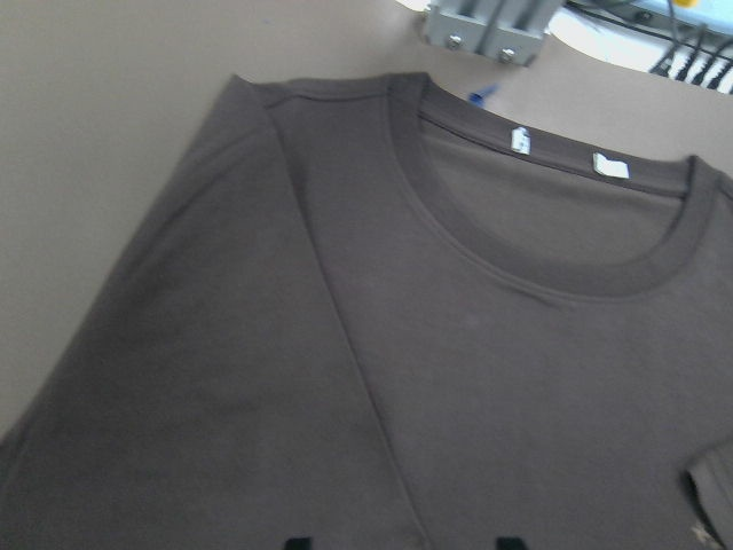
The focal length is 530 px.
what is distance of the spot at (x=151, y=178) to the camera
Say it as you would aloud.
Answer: Twenty-five centimetres
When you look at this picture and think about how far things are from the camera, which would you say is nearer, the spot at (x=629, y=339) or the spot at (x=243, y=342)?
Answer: The spot at (x=243, y=342)
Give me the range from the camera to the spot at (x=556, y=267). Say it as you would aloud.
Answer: Twenty-seven centimetres
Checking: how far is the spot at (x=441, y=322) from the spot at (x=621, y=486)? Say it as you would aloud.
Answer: Ten centimetres
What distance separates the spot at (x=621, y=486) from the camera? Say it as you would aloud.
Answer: Twenty-three centimetres
